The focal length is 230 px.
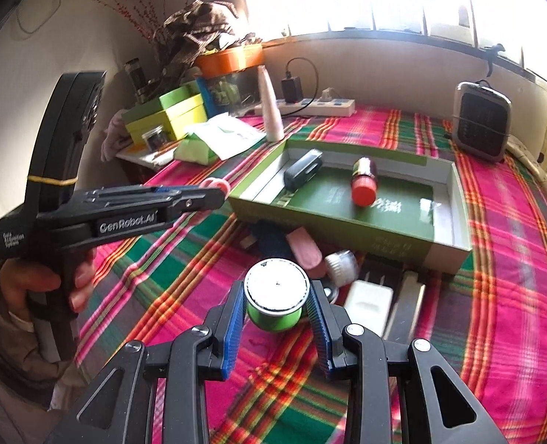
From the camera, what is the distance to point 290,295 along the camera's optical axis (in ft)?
0.338

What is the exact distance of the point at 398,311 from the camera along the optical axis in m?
0.139

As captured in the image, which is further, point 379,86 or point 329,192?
point 379,86

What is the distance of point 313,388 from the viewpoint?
121 mm

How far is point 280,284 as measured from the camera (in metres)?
0.108

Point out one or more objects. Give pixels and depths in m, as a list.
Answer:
- small white jar (341, 265): 0.163 m
- white end cap (277, 289): 0.106 m
- pink case (306, 250): 0.184 m
- white charger (368, 305): 0.140 m

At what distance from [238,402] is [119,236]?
13.3 cm

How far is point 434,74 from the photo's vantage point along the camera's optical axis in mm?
366

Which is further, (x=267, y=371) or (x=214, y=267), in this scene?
(x=214, y=267)

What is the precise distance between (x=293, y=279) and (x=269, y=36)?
815 millimetres

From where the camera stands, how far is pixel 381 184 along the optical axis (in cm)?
25.7

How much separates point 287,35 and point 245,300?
782mm

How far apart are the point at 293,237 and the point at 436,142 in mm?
358

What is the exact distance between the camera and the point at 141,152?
607 mm

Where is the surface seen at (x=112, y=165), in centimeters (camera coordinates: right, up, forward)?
(-81.0, 29.5, 91.5)

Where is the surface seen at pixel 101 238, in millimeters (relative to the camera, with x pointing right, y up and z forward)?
(-85, -8, 89)

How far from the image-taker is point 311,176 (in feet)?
0.926
